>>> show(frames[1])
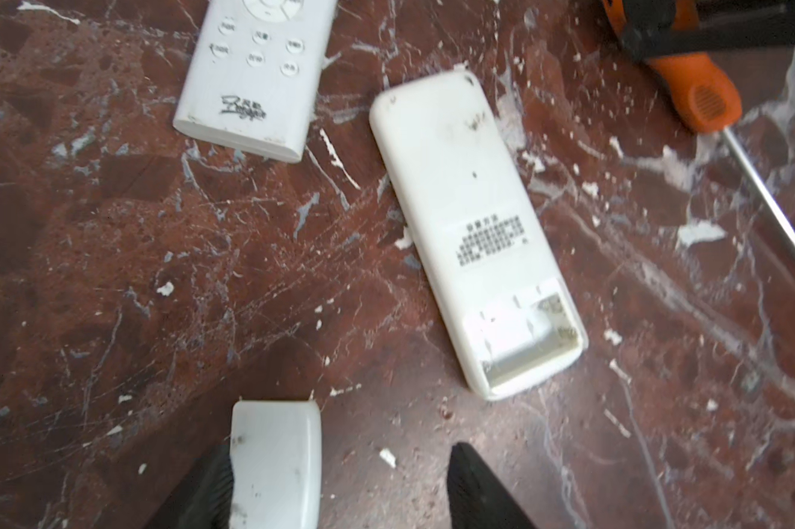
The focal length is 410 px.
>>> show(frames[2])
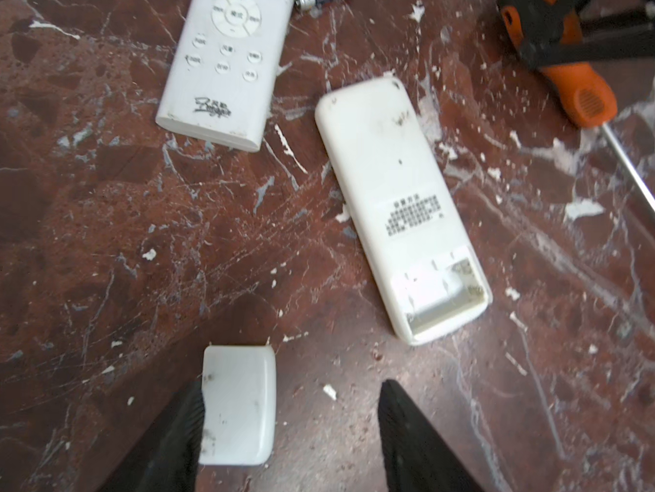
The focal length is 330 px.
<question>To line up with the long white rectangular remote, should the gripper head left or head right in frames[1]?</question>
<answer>left</answer>
